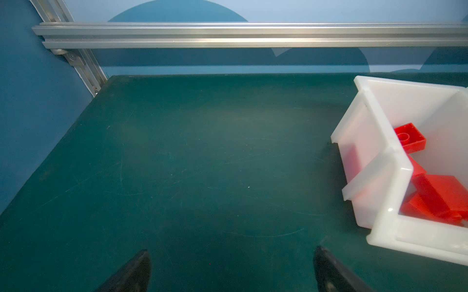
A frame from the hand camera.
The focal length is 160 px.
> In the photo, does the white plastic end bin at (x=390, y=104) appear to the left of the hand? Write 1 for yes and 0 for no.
0
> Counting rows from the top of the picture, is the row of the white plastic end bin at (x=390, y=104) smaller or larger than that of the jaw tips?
smaller
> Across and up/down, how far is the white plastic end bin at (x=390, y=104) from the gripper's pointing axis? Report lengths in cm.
right 20.8 centimeters / up 4.4 centimeters
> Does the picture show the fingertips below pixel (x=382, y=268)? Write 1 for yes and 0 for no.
0
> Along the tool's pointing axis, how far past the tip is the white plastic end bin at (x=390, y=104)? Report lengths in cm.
15.5 centimeters
